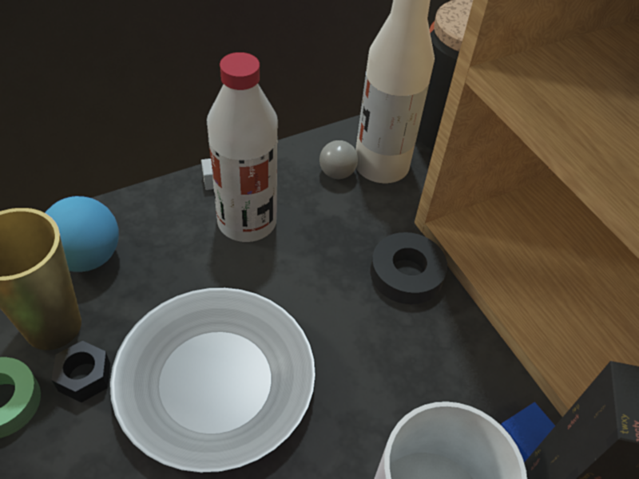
Answer this for the image: the cup at column 41, row 287 closer to the camera than the ball at column 339, row 160? Return a boolean. True
quick check: the surface at column 136, row 29 or the bottle at column 244, row 152 closer to cam? The bottle at column 244, row 152.
Find the distance between the surface at column 452, row 162 and the camera. No need to be exact. 572 mm.
distance from camera to the plate at column 212, row 379? No need to be exact. 524 mm.
How far is the surface at column 597, row 188 from where the picture was taken? No need to be exact. 413 mm.
Give the depth of the surface at column 142, row 318 relative to the camera. No need to be exact. 538 mm.
Length of the straight line joining the cup at column 41, row 287 and the surface at column 473, row 226? No need to be exact. 390 mm.
Calculate the distance from the ball at column 339, row 160 to the bottle at column 244, row 152. No need to be exact. 146 mm.
